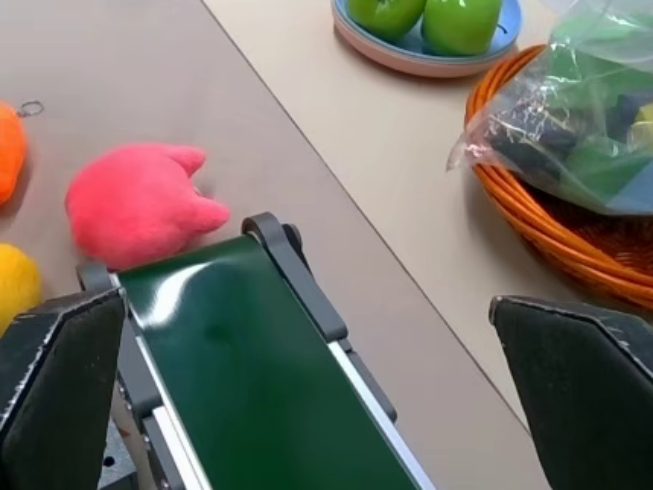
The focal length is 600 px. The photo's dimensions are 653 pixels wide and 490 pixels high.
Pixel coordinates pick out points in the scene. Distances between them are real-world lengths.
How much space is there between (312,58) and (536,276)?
28.8cm

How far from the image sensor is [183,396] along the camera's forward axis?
0.263 m

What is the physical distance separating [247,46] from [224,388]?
15.37 inches

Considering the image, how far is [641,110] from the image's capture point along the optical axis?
0.385 meters

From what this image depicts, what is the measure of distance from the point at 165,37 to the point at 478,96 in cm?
29.2

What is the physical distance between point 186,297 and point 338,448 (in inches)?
4.22

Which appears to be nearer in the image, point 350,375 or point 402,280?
point 350,375

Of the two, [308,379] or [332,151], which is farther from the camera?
[332,151]

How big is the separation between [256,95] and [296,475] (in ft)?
1.193

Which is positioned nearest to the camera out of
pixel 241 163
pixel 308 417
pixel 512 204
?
pixel 308 417

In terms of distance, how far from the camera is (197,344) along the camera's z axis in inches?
11.14

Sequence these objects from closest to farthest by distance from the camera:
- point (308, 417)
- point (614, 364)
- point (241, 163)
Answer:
point (614, 364)
point (308, 417)
point (241, 163)

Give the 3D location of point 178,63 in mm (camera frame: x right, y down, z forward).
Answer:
(-133, -163, 537)

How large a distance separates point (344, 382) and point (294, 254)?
3.10 inches

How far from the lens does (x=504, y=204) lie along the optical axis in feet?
1.318

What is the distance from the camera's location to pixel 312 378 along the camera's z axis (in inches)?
11.06

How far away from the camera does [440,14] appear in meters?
0.553

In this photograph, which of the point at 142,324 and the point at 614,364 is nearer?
the point at 614,364

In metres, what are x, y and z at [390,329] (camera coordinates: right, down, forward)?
(0.040, 0.053, 0.382)

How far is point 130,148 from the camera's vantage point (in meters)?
0.379

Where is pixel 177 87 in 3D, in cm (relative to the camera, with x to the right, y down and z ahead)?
(-12.8, -13.5, 51.2)

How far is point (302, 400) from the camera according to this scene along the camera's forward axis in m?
0.272

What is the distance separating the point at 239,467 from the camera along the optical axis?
0.245 m
